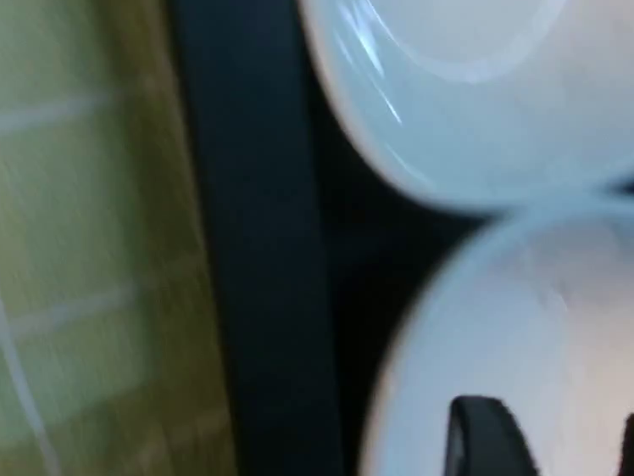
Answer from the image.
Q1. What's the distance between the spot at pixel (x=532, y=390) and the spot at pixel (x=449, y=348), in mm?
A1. 41 mm

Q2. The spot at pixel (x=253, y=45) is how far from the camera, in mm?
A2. 145 mm

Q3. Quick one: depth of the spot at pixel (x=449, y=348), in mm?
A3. 206 mm

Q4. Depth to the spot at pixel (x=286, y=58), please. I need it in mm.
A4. 149 mm

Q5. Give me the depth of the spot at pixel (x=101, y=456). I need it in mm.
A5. 175 mm

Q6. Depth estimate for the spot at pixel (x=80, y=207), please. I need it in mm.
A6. 161 mm

